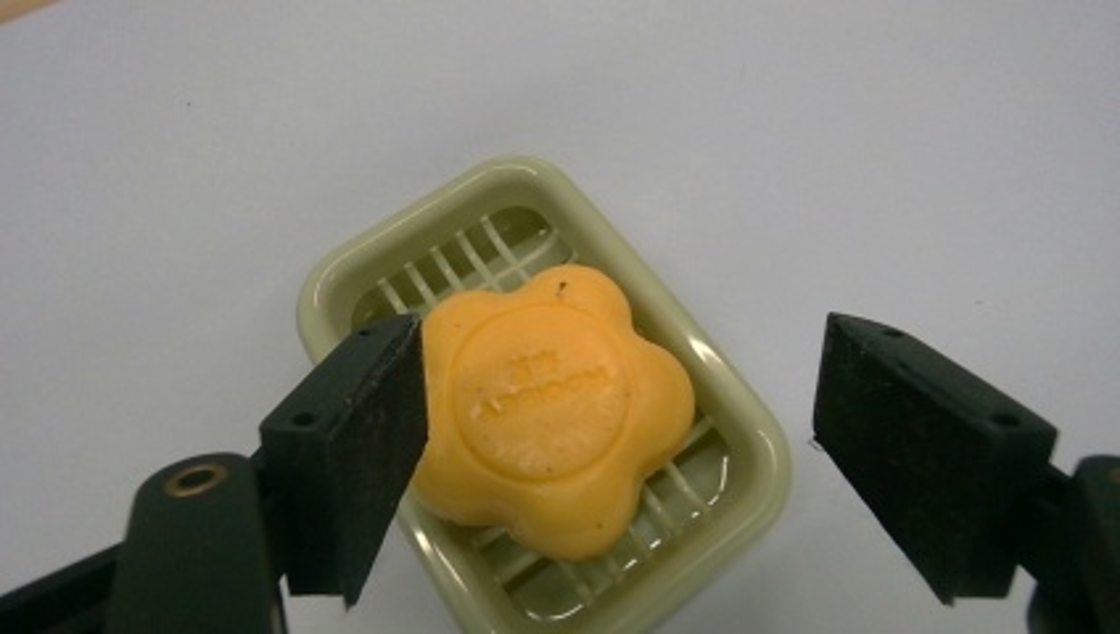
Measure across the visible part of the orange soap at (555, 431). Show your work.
Actual size ≈ 6.3 cm
Edges: (549, 555), (564, 265)
Apparent size = sqrt((564 - 549)^2 + (555 - 265)^2) = 290 px
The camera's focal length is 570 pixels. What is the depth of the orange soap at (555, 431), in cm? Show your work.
Distance from the camera = focal length * actual size / apparent size = 570 * 6.3 / 290 = 12.4 cm
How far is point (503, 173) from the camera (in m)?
0.163
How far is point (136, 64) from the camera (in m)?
0.229
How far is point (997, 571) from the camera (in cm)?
6.7
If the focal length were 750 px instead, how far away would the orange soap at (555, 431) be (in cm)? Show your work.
Distance from the camera = focal length * actual size / apparent size = 750 * 6.3 / 290 = 16.3 cm
